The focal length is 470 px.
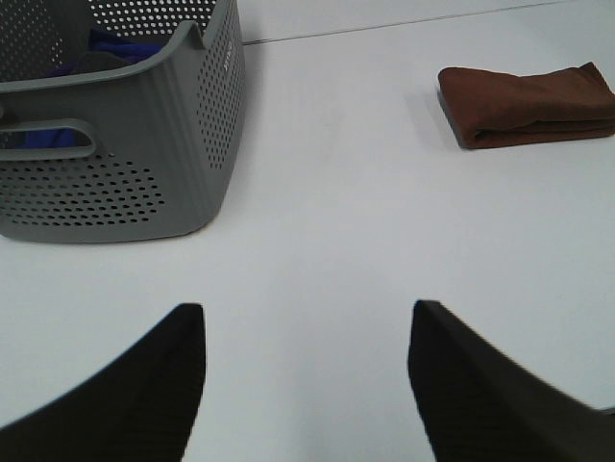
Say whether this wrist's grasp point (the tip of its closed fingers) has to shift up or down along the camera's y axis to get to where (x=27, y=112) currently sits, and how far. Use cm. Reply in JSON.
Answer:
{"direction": "up", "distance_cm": 10.0}

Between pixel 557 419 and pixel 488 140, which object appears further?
pixel 488 140

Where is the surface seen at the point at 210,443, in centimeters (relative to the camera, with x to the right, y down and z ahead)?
(-6.8, 16.6, 34.1)

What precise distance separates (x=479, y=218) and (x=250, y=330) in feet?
0.799

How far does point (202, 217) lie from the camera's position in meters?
0.457

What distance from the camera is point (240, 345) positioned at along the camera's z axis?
1.275 feet

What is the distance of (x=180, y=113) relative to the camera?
36.9 cm

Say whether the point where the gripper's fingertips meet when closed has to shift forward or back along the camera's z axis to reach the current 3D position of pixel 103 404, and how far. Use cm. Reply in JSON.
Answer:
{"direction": "back", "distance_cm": 4.7}

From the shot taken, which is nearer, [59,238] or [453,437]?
[453,437]

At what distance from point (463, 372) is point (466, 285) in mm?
347

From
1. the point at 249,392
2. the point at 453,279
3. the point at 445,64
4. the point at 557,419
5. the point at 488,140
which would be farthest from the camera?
the point at 445,64

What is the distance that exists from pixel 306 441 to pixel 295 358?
6.1cm

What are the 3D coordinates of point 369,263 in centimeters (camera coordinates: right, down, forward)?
(5.8, 4.9, 43.5)

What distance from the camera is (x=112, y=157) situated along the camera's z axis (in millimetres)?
373

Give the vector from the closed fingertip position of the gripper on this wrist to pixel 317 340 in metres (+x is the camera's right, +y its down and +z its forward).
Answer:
(0.010, 0.075, 0.267)

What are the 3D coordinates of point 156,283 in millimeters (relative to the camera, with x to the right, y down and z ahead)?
(-136, 67, 433)

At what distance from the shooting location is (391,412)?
0.349 metres

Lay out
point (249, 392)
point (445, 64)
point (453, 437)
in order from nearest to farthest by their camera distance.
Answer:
point (453, 437), point (249, 392), point (445, 64)

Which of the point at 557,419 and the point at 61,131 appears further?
the point at 61,131

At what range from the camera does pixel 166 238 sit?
0.466 metres

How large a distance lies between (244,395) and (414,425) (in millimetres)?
127

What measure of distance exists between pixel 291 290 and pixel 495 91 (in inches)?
12.19

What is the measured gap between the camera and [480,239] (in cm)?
44.6

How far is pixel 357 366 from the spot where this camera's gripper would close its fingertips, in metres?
0.270

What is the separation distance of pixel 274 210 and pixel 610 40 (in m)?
0.530

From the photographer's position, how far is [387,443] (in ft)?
1.100

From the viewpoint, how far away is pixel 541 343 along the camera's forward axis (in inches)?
14.86
